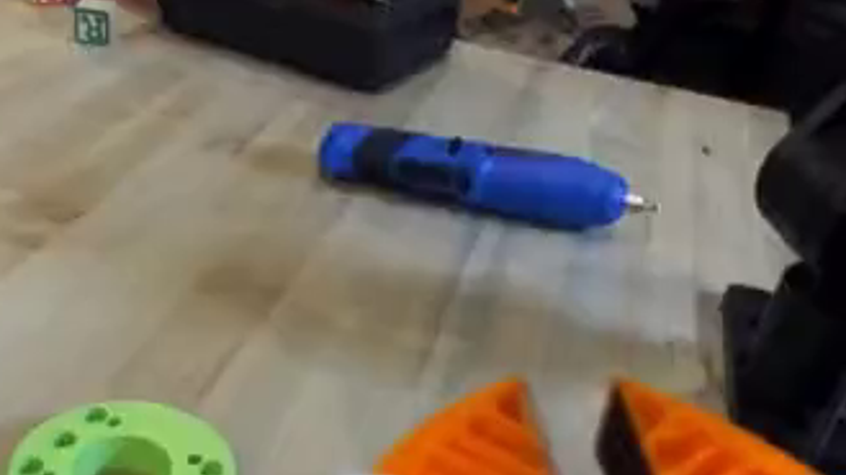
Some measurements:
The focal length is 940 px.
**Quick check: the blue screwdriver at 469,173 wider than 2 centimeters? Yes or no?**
Yes.

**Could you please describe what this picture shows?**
A blue electric screwdriver lies on a wooden surface, with a dark box behind it, a round green piece with holes at the lower left, orange gripper fingers at the bottom and black equipment on the right.

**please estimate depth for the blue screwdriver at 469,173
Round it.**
The blue screwdriver at 469,173 sits about 62 centimeters away.

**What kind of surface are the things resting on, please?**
A light wooden tabletop.

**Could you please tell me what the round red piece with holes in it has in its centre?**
It's green, with a large central hole.

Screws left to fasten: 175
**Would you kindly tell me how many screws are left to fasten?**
There are 175 screws left to fasten.

